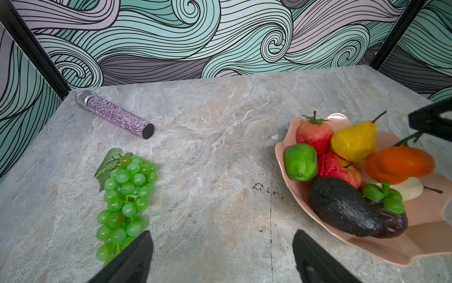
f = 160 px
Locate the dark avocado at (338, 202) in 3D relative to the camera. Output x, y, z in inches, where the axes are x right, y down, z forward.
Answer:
5.6, 2.6, 7.6
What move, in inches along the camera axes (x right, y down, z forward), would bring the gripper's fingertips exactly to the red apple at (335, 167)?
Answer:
6.7, -0.8, 5.7
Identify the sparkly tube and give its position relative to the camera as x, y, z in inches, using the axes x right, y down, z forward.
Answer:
-11.6, -3.4, 15.1
